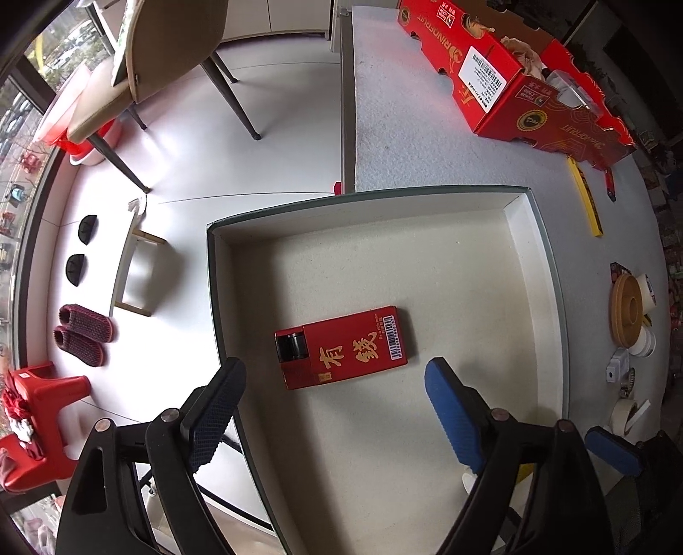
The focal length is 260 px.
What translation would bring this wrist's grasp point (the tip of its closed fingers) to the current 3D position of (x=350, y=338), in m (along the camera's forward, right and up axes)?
(0.006, 0.008, 0.010)

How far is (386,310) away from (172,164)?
0.962 m

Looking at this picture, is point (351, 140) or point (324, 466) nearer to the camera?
point (324, 466)

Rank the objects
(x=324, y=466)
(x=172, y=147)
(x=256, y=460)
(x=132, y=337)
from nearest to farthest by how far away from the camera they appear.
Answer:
(x=256, y=460)
(x=324, y=466)
(x=132, y=337)
(x=172, y=147)

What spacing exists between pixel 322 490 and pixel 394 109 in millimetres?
289

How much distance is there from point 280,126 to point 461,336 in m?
0.892

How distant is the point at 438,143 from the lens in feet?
0.577

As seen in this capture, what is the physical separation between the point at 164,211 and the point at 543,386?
96.9 centimetres

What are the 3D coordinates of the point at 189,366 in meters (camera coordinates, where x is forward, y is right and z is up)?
(0.643, -0.415, -0.213)

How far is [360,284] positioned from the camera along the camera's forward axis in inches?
5.96

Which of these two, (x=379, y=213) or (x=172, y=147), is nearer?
(x=379, y=213)

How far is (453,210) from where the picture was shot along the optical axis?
156 mm

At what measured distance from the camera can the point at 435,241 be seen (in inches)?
6.22

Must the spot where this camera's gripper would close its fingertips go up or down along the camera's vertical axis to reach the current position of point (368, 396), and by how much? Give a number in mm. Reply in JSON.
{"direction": "down", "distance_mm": 26}

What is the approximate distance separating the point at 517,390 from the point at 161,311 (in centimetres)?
82.8

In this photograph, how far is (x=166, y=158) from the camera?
0.728m

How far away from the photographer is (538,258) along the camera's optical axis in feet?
0.466

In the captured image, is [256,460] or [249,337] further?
[249,337]

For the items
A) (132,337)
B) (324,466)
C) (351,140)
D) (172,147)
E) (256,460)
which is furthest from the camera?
(172,147)

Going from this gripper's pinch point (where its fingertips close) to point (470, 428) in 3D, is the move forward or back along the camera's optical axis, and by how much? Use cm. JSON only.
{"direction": "back", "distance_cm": 6.4}

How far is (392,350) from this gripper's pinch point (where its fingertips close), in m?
0.032

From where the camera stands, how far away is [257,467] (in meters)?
0.110

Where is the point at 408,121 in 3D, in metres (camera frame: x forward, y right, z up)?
(0.177, 0.060, 0.139)

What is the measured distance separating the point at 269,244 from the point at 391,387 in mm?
111

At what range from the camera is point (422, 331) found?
14.9 centimetres

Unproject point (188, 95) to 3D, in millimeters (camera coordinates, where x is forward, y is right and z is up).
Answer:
(775, -647, 858)

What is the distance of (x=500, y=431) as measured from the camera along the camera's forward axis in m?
0.061
